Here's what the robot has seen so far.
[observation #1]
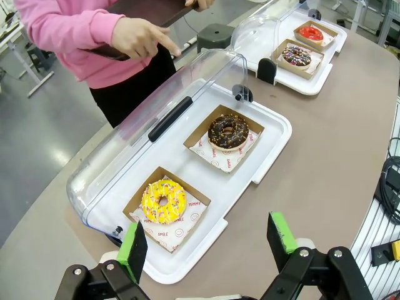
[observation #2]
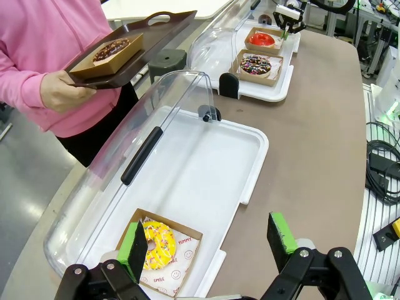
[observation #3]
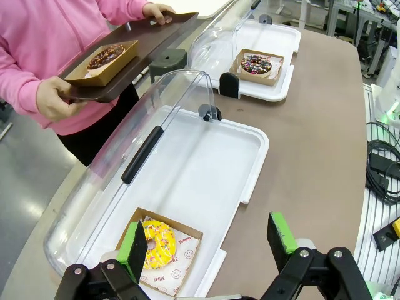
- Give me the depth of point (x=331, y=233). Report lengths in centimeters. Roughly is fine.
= 38
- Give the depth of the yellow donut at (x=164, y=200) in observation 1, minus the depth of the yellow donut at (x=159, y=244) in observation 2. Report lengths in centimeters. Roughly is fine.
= 10
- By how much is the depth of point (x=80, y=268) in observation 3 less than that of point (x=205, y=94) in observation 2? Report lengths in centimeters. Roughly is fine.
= 38
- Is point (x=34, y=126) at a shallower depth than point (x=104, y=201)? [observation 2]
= no
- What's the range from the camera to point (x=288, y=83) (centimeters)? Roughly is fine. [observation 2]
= 58
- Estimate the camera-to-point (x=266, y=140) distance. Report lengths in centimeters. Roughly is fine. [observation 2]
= 49
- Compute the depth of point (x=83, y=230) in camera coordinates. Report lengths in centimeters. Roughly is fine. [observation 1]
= 48
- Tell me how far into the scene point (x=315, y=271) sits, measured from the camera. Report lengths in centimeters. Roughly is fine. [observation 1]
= 8
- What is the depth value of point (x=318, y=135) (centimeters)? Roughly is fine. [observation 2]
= 51
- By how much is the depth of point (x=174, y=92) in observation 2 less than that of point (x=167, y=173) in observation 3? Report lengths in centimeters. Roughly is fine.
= 12
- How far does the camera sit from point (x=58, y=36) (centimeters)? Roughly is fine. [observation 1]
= 40
